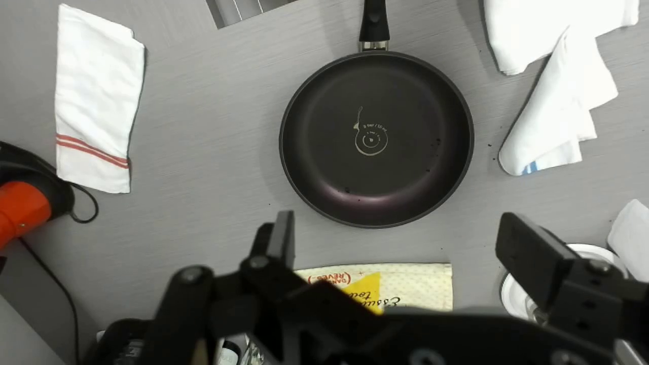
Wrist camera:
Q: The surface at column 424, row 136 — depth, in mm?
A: 652 mm.
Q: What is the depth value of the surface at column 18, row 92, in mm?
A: 690 mm.
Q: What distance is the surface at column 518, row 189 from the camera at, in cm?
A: 68.0 cm.
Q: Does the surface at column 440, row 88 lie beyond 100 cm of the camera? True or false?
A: False.
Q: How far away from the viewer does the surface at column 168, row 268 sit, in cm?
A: 87.7 cm.
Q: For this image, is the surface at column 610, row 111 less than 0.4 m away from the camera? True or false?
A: False.
